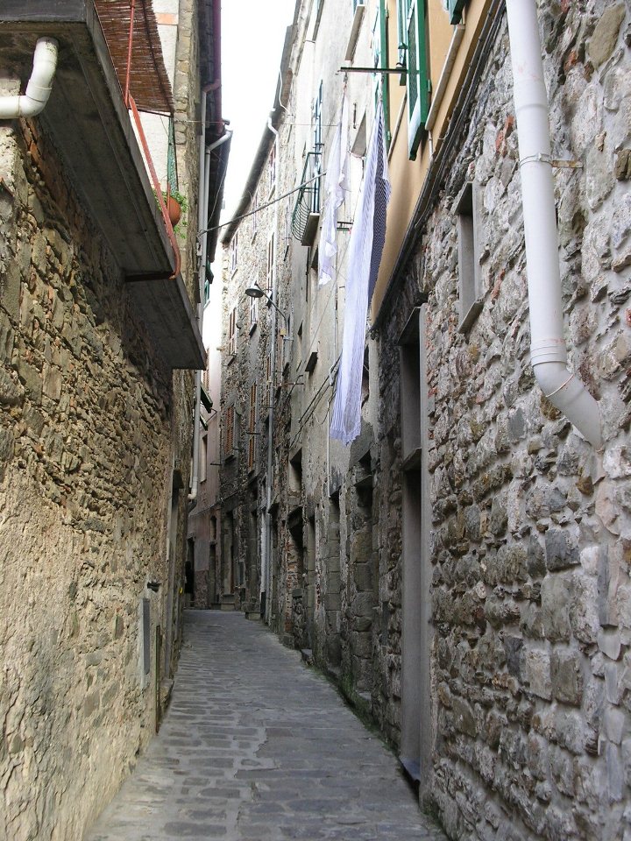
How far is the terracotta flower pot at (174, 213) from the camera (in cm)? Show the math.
Endpoints: (168, 194), (175, 225)
Real size ≈ 25.8 cm
Apparent size = √((175 − 168)² + (225 − 194)²) = 32 px
Focal length ≈ 850 px
Depth = focal length × real size / apparent size = 850 × 25.8 / 32 = 685.3 cm
